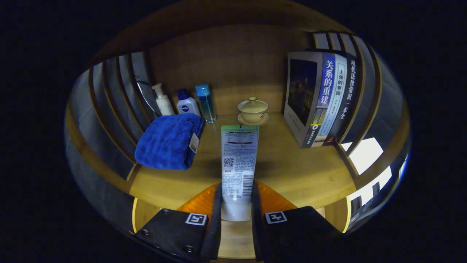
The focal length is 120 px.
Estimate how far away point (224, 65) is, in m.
0.297
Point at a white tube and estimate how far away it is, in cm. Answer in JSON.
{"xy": [237, 168], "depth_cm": 12.2}
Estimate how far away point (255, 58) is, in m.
0.277
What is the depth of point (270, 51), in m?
0.254
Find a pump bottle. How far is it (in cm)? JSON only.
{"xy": [162, 100], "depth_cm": 33.2}
